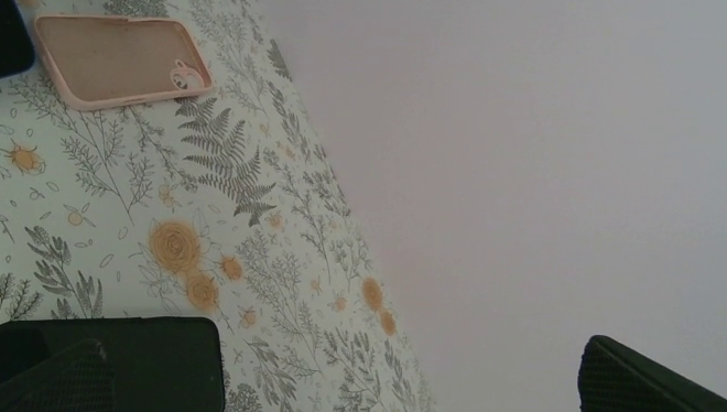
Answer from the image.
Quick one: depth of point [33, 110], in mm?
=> It's about 310 millimetres away.
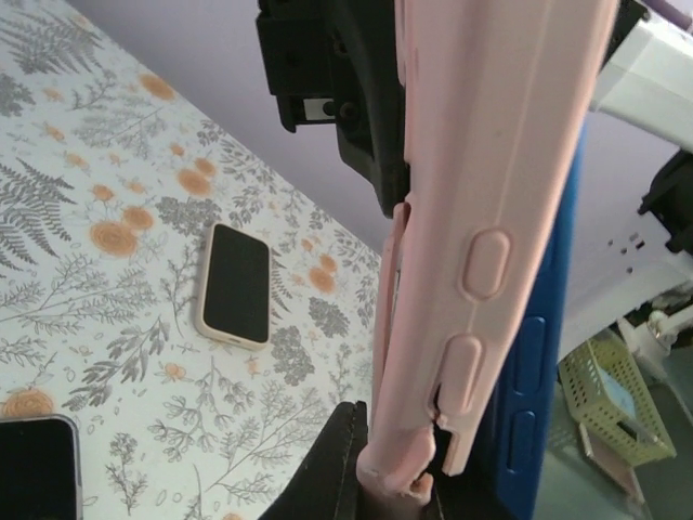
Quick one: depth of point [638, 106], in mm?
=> It's about 256 millimetres away.
